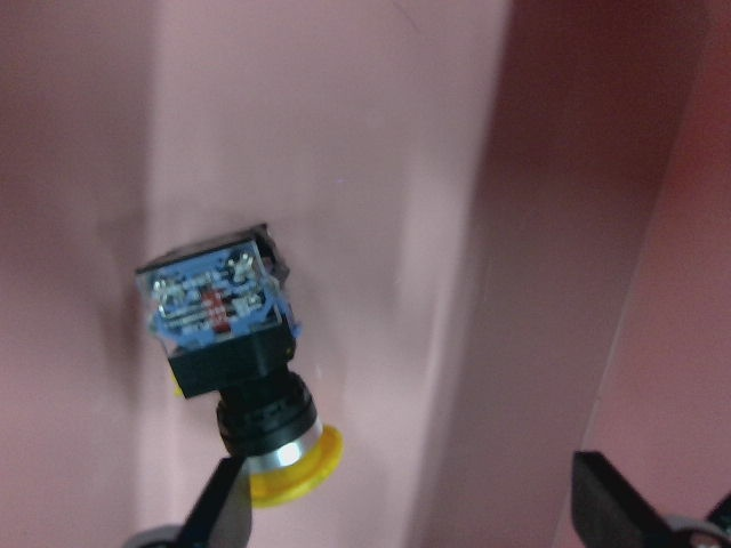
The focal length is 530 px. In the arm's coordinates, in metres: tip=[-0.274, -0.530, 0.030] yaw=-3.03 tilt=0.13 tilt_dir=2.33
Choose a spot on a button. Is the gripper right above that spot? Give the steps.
Button: pixel (227, 331)
Where the gripper would land: (395, 422)
Error right in the picture ≈ -0.048 m
Error up in the picture ≈ 0.048 m
Picture right, in the arm's axes = (cos(yaw), sin(yaw)) = (cos(-3.03), sin(-3.03)) = (-0.994, -0.111)
Picture up, in the arm's axes = (-sin(yaw), cos(yaw)) = (0.111, -0.994)
Move = error right · picture right + error up · picture up = -0.048 · (-0.994, -0.111) + 0.048 · (0.111, -0.994) = (0.053, -0.042) m
Goal = tip + move = (-0.274, -0.530) + (0.053, -0.042) = (-0.221, -0.572) m
Distance to move = √(0.053² + (-0.042)²) = 0.068 m
Lined up (within 0.02 m)? 0.068 ≥ 0.02, so no
